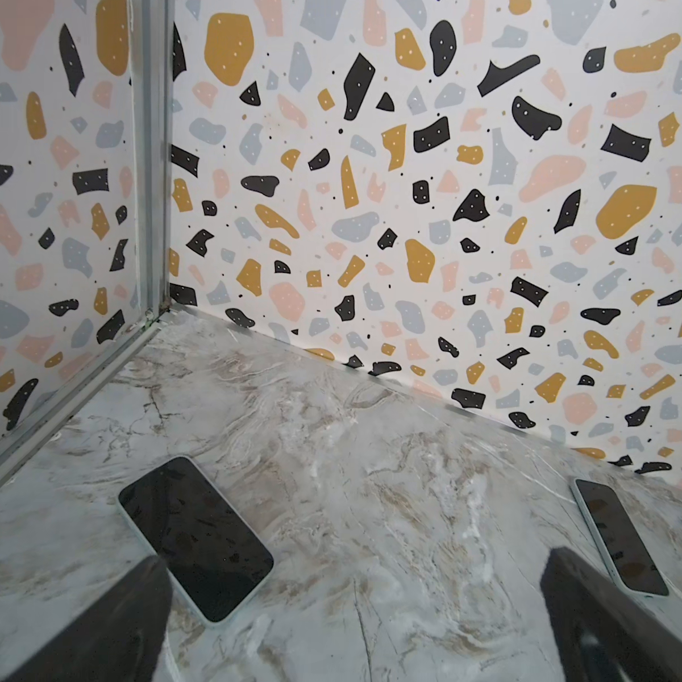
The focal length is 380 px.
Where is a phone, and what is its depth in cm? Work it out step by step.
Position in the image: (220, 562)
Endpoints: (145, 474), (247, 598)
Size in the image = √((247 - 145)² + (598 - 474)²) = 161 px
True size ≈ 14.7 cm
Distance from the camera = focal length × true size / size in the image = 380 × 14.7 / 161 = 34.7 cm
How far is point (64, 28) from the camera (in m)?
0.345
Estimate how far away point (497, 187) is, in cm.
47.5
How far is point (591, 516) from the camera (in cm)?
51.7
